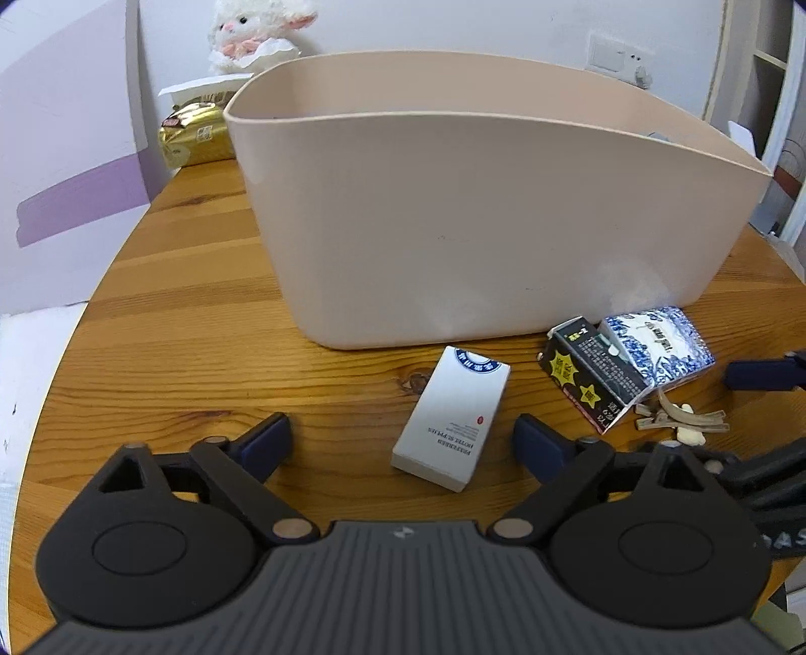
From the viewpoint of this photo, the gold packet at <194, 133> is 34.7 cm away.
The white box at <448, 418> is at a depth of 14.5 cm.
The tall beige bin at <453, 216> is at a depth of 12.1 cm.
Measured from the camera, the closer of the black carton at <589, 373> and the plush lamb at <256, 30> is the black carton.
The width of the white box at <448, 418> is 3.1 cm.
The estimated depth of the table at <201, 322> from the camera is 20.2 cm.
